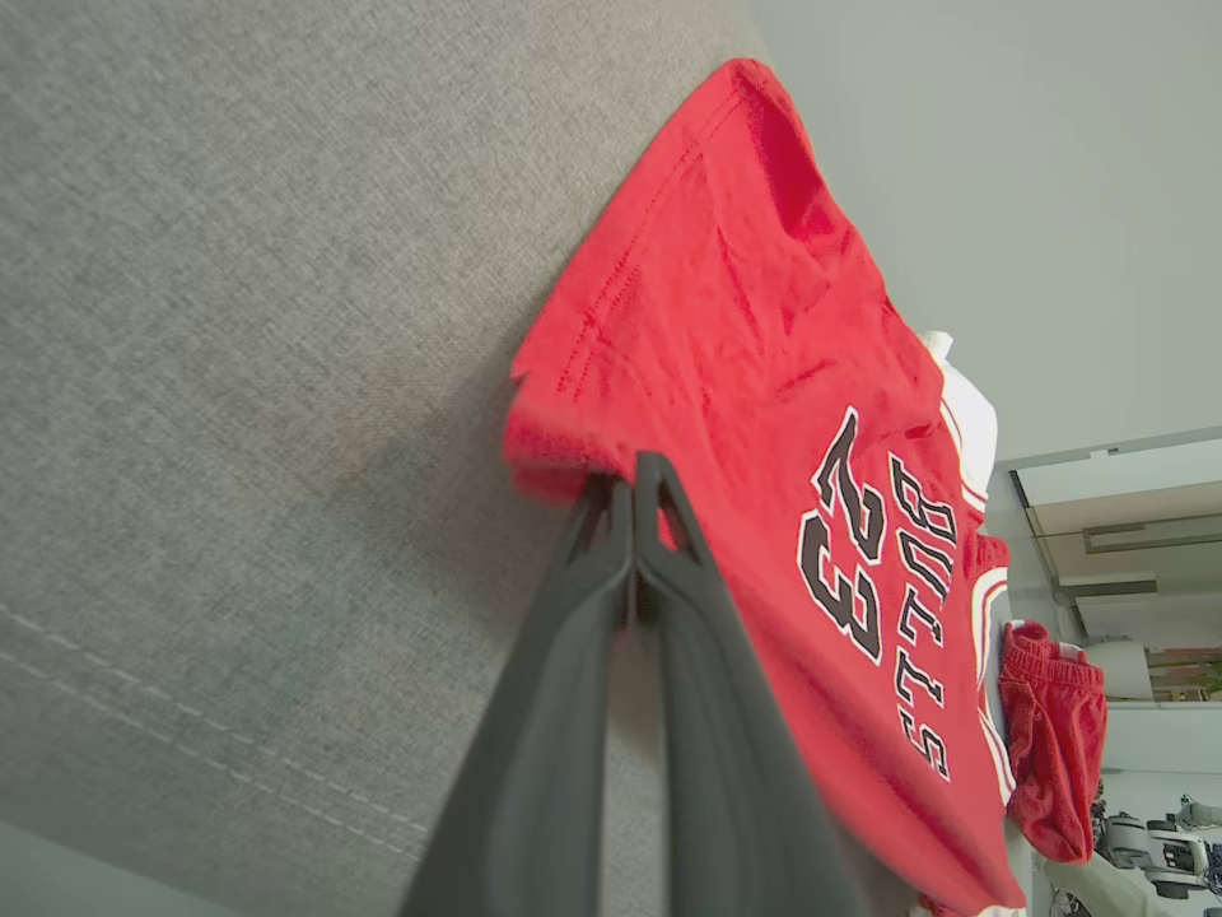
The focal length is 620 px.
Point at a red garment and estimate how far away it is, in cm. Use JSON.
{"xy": [1054, 704], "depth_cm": 45.7}
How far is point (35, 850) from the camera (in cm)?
11.1
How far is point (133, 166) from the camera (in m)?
0.11
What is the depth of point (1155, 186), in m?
0.60
